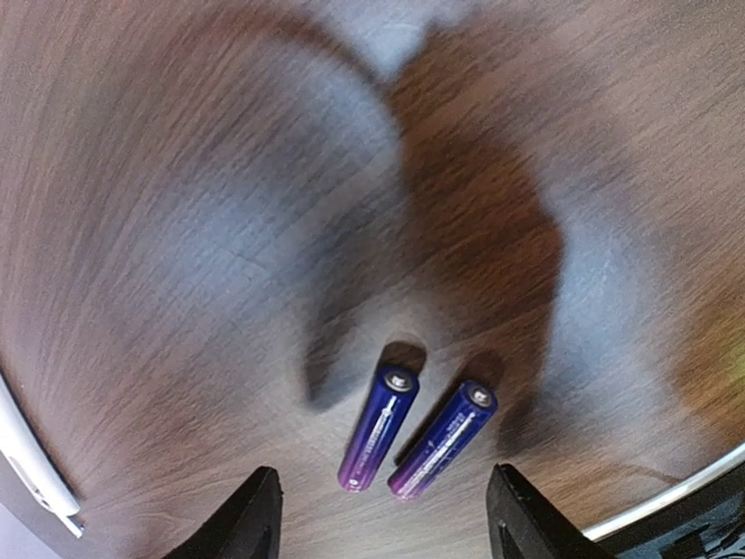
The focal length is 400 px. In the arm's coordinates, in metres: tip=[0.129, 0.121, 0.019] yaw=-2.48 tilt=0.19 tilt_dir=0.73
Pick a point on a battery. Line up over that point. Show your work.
Battery: pixel (467, 412)
Where the gripper would land: (389, 469)
Gap right in the picture ≈ 0.019 m
Gap up in the picture ≈ 0.026 m
Picture right, in the arm's axes = (cos(yaw), sin(yaw)) = (cos(-2.48), sin(-2.48)) = (-0.789, -0.614)
Picture up, in the arm's axes = (-sin(yaw), cos(yaw)) = (0.614, -0.789)
Move = gap right × picture right + gap up × picture up = 0.019 × (-0.789, -0.614) + 0.026 × (0.614, -0.789) = (0.001, -0.032) m
Target = tip + move = (0.129, 0.121) + (0.001, -0.032) = (0.130, 0.089) m
Distance to move = √(0.001² + (-0.032)²) = 0.032 m
Lined up before moving (within 0.02 m)? 0.032 ≥ 0.02, so no
